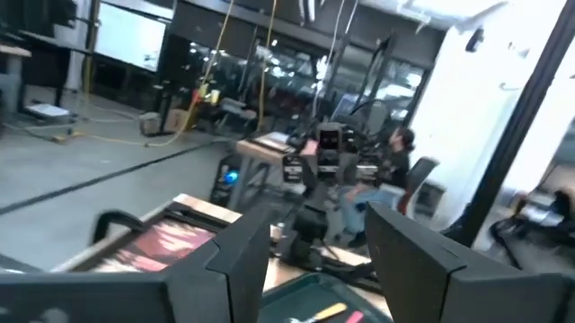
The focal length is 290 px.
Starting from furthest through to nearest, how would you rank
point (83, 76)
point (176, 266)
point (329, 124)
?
point (83, 76) → point (329, 124) → point (176, 266)

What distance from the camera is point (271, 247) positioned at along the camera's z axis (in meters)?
0.787

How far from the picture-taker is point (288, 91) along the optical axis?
14.654 feet

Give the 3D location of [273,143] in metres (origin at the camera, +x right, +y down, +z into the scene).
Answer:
(-0.134, -0.176, 2.375)

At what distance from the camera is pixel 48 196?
2.289 metres

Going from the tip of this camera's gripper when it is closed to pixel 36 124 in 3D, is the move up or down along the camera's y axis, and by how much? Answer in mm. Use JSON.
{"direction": "up", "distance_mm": 480}

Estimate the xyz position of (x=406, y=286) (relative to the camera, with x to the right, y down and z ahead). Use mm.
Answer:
(30, 32, 76)

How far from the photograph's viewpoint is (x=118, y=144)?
12.728 feet

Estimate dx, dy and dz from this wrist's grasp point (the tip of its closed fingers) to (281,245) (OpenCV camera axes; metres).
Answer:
(-0.033, 0.196, 0.667)

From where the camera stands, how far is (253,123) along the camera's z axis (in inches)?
176.36

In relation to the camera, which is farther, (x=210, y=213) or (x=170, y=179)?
(x=170, y=179)

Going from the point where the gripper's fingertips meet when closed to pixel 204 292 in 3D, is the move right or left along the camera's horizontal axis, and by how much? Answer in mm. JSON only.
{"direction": "left", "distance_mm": 24}

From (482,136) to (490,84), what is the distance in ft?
2.618

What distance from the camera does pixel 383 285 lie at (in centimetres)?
9.0

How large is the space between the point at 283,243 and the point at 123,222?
1.272 feet

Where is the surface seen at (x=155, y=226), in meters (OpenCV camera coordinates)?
(-0.327, 0.151, 0.705)

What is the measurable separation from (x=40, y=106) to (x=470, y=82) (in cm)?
589.0

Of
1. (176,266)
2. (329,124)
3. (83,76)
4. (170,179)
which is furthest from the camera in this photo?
(83,76)

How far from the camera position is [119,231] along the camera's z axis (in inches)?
24.98

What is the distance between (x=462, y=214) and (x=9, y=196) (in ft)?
9.347

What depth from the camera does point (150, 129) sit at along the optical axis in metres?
4.466

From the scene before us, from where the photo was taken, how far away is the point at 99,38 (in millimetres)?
4033

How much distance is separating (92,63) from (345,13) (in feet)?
12.637

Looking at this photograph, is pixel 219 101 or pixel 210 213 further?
pixel 219 101

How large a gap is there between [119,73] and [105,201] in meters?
2.876

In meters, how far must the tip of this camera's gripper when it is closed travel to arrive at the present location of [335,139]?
0.456
